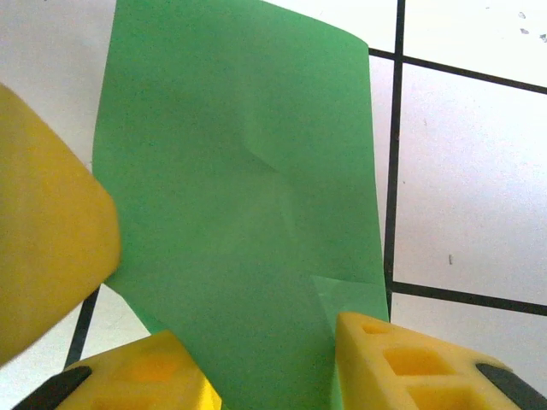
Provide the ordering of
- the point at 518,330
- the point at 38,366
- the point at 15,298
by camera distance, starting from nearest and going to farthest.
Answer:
1. the point at 15,298
2. the point at 38,366
3. the point at 518,330

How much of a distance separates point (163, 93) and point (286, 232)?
6.7 cm

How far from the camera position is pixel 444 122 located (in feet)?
0.473

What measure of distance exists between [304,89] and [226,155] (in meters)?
0.045

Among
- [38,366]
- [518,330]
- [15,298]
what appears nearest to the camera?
[15,298]

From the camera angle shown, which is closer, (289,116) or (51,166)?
(51,166)

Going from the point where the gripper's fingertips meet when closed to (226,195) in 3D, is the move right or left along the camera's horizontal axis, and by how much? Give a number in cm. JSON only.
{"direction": "left", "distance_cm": 1.8}

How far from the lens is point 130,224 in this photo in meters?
0.106

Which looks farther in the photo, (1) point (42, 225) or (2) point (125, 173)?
(2) point (125, 173)

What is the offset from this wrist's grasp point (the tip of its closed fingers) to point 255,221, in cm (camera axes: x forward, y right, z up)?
(2.2, -0.8, 3.0)

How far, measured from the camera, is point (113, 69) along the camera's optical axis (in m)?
0.125

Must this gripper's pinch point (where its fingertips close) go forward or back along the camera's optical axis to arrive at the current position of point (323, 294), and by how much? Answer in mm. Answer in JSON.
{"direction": "forward", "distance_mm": 21}

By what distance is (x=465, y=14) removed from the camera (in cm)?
16.2

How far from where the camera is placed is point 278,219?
118mm

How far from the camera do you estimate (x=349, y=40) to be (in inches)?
5.80

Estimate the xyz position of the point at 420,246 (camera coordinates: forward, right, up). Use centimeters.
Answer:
(12.8, 5.6, -1.4)

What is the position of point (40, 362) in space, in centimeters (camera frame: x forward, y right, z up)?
(10.3, -7.1, -4.7)

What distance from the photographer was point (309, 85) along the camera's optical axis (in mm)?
137

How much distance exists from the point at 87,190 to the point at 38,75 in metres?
0.097

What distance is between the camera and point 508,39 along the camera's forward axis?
161 mm

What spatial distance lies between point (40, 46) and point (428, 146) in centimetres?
16.0

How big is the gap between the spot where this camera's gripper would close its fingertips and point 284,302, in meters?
0.012

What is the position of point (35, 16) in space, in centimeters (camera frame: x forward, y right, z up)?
(13.3, -9.4, 7.6)

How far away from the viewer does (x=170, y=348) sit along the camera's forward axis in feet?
0.236

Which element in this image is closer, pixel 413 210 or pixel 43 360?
pixel 43 360

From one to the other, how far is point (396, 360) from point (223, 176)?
7.7cm

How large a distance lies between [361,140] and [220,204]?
6.3 cm
